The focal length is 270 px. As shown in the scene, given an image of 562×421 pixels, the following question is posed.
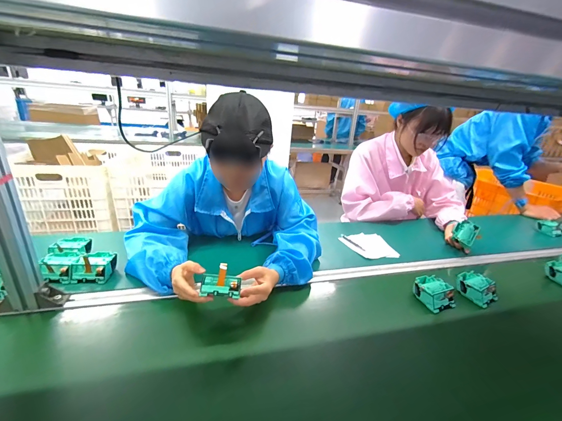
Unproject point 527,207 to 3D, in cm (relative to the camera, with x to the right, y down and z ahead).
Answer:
(104.9, -1.5, 114.4)

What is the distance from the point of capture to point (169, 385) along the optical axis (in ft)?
1.46

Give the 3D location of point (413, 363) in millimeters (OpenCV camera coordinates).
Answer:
(274, 318, 559)

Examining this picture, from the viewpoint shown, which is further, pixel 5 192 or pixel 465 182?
pixel 465 182

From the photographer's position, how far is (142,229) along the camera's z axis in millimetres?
688

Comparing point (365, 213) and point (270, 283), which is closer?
point (270, 283)

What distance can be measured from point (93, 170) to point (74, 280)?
33.99 inches

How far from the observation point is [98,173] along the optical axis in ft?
4.22

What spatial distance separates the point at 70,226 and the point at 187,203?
0.99m

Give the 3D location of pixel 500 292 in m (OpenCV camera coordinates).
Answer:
(0.667, 0.250, 0.819)

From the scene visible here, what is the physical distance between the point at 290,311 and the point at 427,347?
0.30m

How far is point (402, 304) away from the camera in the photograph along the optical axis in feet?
2.07

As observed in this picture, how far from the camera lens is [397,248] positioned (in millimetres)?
999

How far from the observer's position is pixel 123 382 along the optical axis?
1.409 feet

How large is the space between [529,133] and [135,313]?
1.50 meters

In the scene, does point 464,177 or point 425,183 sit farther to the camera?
point 464,177

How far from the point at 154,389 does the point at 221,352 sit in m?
0.12

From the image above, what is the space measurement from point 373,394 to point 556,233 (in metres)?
1.00

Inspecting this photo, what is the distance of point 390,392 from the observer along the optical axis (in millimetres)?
533

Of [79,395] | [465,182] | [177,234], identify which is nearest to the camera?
[79,395]

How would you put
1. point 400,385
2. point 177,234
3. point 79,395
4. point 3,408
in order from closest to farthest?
point 3,408 → point 79,395 → point 400,385 → point 177,234

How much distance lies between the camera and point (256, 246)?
0.80 metres

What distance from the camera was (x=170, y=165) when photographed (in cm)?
190.2
